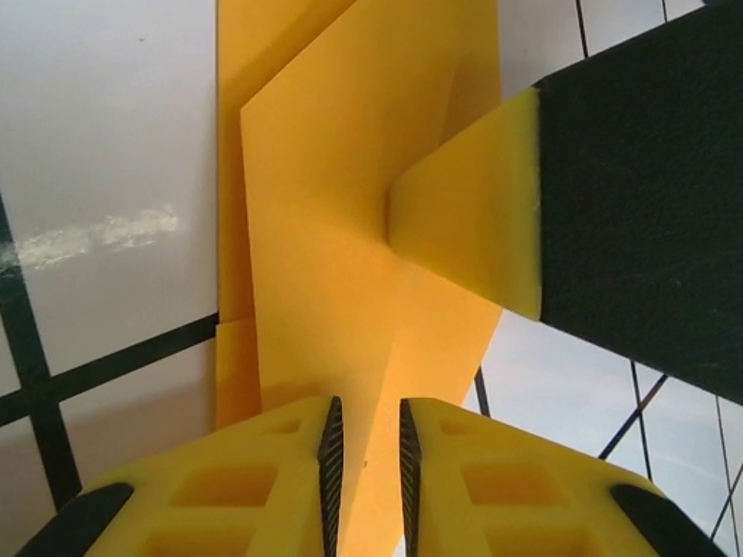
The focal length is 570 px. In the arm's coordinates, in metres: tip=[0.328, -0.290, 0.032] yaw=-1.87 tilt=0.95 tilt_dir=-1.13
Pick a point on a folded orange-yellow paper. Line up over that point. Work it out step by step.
Folded orange-yellow paper: pixel (325, 227)
Where the gripper would land: (287, 402)
Gap right in the image ≈ 0.004 m
Gap up in the image ≈ 0.034 m
Image right, in the arm's axes = (cos(yaw), sin(yaw)) = (cos(-1.87), sin(-1.87)) = (-0.295, -0.956)
Image up, in the arm's axes = (-sin(yaw), cos(yaw)) = (0.956, -0.295)
Move = gap right · image right + gap up · image up = 0.004 · (-0.295, -0.956) + 0.034 · (0.956, -0.295) = (0.031, -0.014) m
Goal = tip + move = (0.328, -0.290) + (0.031, -0.014) = (0.359, -0.304) m
Length of the move = √(0.031² + (-0.014)²) = 0.034 m
Lined up to begin with (within 0.02 m)? 0.034 ≥ 0.02, so no
